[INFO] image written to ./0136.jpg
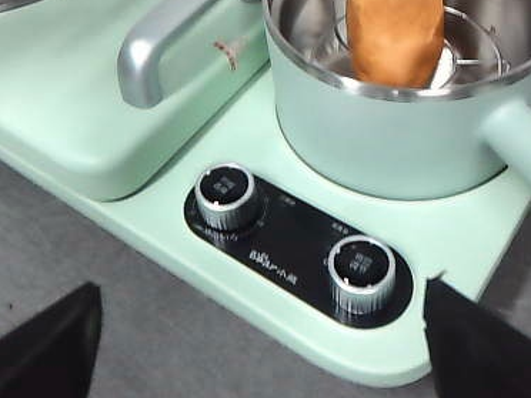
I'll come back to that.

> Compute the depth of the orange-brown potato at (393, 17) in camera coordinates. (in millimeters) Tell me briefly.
Around 333 millimeters.
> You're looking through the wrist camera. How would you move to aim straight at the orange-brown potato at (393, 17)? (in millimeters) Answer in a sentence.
You'd go 68 millimeters to the right and 14 millimeters up.
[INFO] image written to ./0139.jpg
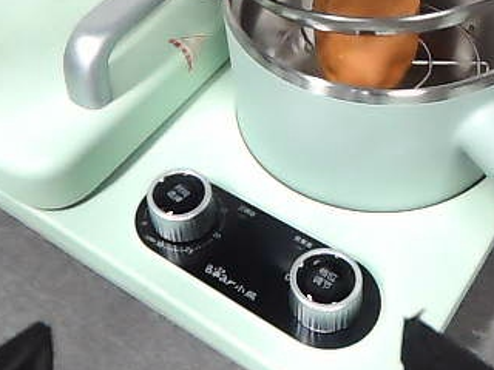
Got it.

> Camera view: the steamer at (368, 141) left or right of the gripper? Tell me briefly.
Going by the photo, right.
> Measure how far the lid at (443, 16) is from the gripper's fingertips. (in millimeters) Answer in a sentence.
I estimate 215 millimeters.
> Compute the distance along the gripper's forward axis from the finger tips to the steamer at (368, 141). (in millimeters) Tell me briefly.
197 millimeters along the approach axis.
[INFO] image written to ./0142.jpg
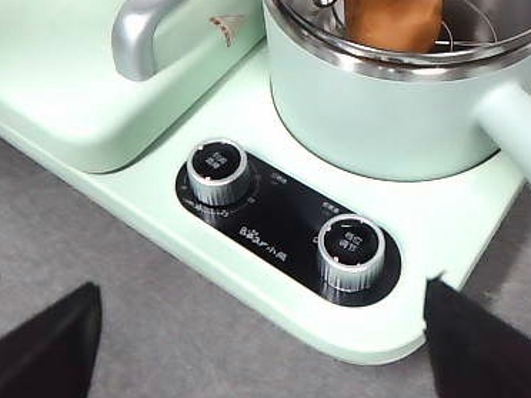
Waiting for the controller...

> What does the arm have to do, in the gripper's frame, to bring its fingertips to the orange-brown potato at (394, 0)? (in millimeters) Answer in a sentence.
I'd say 68 millimeters to the right, 23 millimeters up and 232 millimeters forward.
